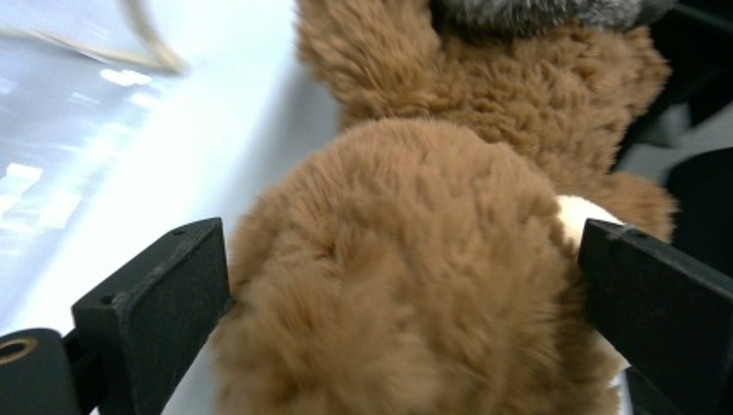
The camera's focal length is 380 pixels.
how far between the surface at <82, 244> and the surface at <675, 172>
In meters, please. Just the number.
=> 0.44
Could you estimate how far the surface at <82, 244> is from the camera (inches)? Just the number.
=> 7
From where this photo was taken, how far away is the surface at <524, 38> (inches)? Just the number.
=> 7
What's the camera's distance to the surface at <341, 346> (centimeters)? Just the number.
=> 8
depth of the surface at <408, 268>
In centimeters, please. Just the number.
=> 8
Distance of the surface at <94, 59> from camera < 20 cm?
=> No
